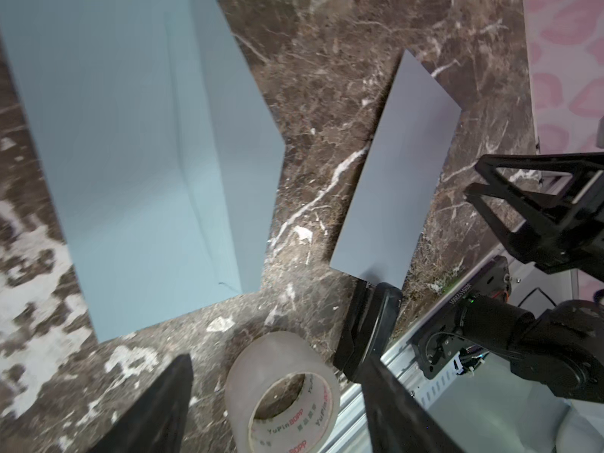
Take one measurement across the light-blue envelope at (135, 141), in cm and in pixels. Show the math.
Real span ≈ 16.0 cm
Edges: (43, 171), (263, 100)
Span in pixels = sqrt((263 - 43)^2 + (171 - 100)^2) = 231 px
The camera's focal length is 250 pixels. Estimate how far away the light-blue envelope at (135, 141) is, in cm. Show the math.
Distance from the camera = focal length * real span / span in pixels = 250 * 16.0 / 231 = 17.3 cm
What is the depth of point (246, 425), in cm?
19.9
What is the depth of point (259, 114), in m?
0.211
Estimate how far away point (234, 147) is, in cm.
20.6
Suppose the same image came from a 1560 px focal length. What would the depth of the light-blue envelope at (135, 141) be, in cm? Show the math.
Distance from the camera = focal length * real span / span in pixels = 1560 * 16.0 / 231 = 108.1 cm
